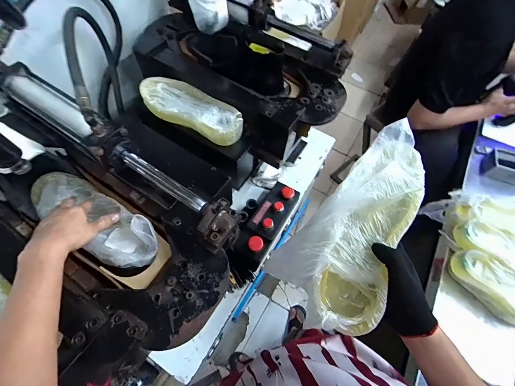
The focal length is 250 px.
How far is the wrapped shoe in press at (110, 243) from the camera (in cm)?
51.4
